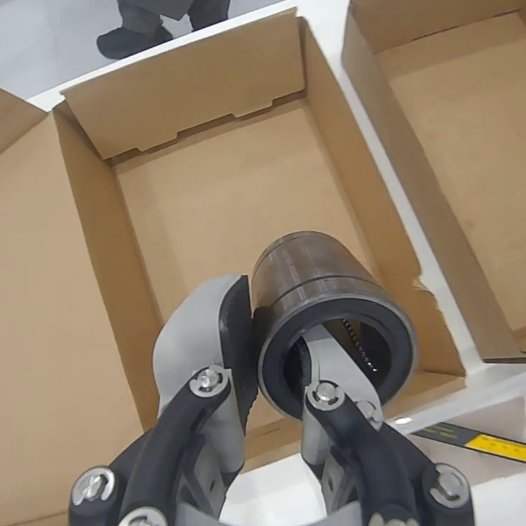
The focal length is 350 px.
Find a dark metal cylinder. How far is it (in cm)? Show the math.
Pixel: (308, 280)
Endpoints: (255, 328), (407, 316)
Apparent size = sqrt((407 - 255)**2 + (328 - 316)**2) = 152 px
Physical size ~ 5.3 cm
Distance from the camera = focal length * physical size / apparent size = 350 * 5.3 / 152 = 12.2 cm
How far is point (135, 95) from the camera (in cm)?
28.2
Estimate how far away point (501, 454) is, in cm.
26.7
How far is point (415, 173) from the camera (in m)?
0.274
